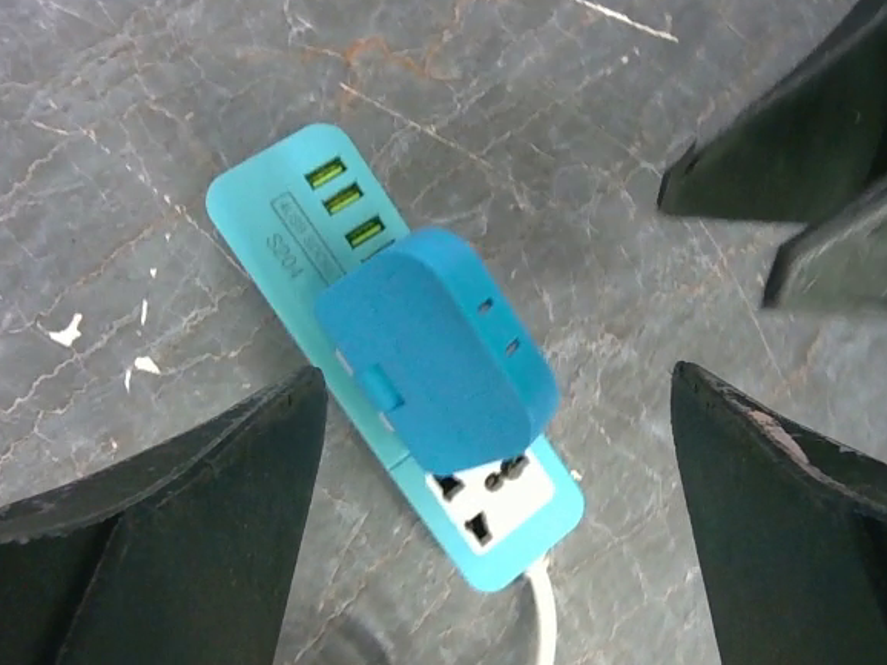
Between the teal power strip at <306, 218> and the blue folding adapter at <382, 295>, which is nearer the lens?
the blue folding adapter
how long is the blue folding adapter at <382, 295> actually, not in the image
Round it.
16 centimeters
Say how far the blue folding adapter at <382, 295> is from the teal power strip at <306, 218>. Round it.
5 centimeters
